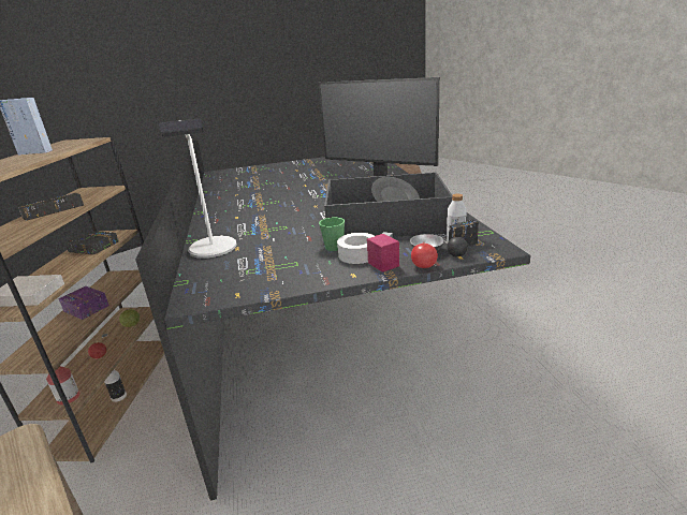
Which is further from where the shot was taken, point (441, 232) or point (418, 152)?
point (418, 152)

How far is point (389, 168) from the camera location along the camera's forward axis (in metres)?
2.182

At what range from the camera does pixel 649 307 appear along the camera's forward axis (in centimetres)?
205.3

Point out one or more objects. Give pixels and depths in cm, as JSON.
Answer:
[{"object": "cup", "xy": [332, 232], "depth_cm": 130.9}, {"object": "block", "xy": [383, 252], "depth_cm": 117.2}, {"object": "plate", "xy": [393, 190], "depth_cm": 154.9}]

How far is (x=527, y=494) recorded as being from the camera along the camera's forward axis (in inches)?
49.90

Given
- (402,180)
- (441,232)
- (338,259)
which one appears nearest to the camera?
(338,259)

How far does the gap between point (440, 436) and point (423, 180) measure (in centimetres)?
89.9

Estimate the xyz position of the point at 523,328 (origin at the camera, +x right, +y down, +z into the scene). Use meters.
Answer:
(0.810, 0.322, 1.977)

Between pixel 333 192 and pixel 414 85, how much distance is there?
50.1 centimetres

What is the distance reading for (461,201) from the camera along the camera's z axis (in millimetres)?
1296

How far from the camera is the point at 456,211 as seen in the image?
1.293 m

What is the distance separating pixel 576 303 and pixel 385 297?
3.043 ft

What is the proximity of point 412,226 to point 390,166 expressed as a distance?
0.901 meters

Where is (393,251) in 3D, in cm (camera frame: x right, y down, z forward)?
(13.5, -1.6, 118.8)

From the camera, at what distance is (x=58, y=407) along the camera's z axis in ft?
4.747

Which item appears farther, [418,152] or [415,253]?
[418,152]

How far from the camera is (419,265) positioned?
118.0 cm

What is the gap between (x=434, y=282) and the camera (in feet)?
7.920
